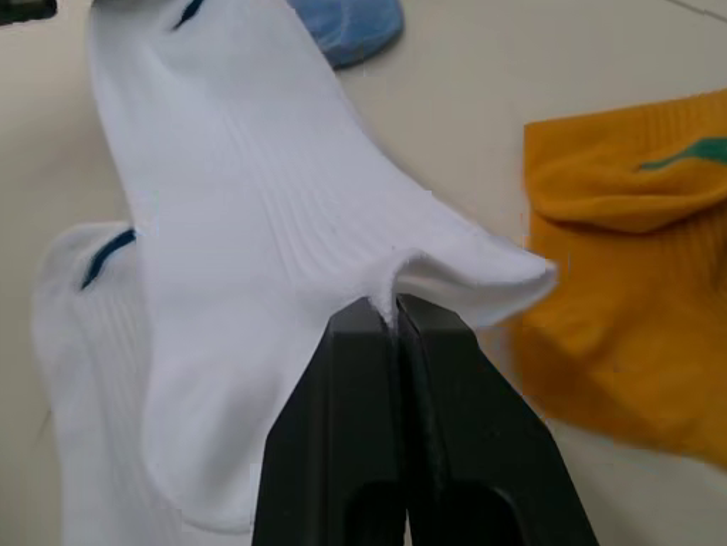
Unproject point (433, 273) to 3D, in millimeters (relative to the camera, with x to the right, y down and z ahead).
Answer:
(13, 0, 105)

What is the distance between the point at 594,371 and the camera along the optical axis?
0.180m

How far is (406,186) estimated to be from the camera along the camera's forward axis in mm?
141

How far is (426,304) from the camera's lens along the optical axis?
3.49 inches

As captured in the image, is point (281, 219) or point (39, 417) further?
point (39, 417)

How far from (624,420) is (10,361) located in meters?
0.257

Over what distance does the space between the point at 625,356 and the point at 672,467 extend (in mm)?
34

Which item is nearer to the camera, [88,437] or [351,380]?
[351,380]

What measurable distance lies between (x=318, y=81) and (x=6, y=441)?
199 millimetres

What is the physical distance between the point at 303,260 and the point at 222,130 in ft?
0.209

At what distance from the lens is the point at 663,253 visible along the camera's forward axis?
0.192 metres

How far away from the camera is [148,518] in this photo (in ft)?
0.623

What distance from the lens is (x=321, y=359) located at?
0.074 metres

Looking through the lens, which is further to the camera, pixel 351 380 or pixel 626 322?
pixel 626 322

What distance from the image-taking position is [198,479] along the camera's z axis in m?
0.099

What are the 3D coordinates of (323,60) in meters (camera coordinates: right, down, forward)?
(-0.013, -0.066, 0.170)

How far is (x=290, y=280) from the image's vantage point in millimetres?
127

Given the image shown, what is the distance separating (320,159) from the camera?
15.0cm

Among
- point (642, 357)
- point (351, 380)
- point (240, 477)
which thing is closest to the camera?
point (351, 380)

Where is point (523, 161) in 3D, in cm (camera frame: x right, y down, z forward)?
(6.7, -4.7, 23.6)

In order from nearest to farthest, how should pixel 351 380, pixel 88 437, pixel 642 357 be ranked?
pixel 351 380 → pixel 642 357 → pixel 88 437

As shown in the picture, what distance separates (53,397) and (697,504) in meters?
0.238

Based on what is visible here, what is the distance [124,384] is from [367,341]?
0.587 feet
